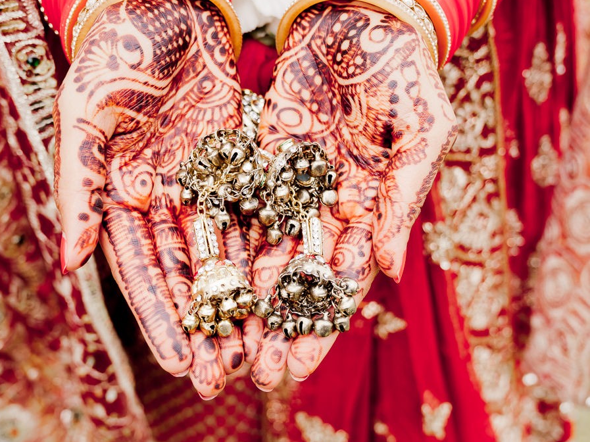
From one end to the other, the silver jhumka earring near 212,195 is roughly 3.4 inches.
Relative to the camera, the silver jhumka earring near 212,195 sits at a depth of 17.3 inches.
